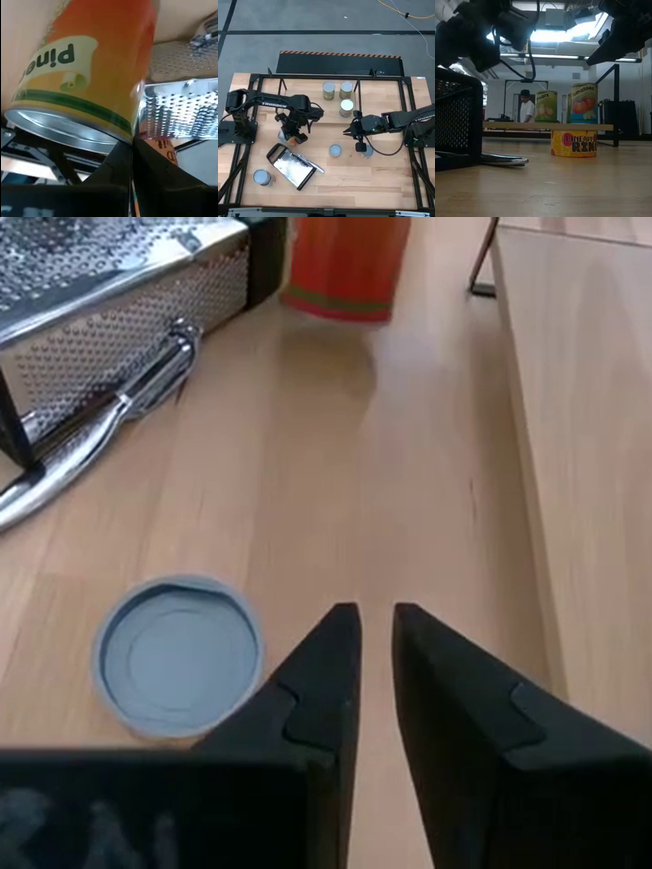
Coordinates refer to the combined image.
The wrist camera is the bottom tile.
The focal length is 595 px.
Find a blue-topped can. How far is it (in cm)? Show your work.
Pixel: (180, 658)
Edge pixels: (111, 706), (244, 606)
Apparent size = sqrt((244 - 111)^2 + (706 - 606)^2) = 166 px
Actual size: about 6.1 cm
Distance from the camera = focal length * actual size / apparent size = 595 * 6.1 / 166 = 21.9 cm
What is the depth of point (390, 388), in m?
0.354
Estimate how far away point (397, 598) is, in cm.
28.2
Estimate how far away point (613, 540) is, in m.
0.252
